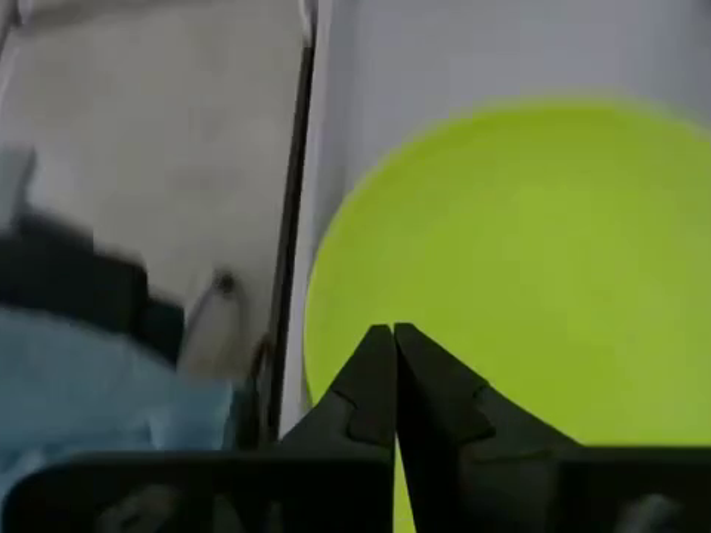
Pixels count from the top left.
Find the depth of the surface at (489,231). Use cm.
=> About 26.4 cm.
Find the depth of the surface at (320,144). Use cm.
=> About 29.2 cm.
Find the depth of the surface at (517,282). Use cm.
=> About 25.4 cm.
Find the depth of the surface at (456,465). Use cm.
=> About 6.3 cm.
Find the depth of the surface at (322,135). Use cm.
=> About 29.4 cm.
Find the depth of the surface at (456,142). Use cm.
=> About 26.6 cm.
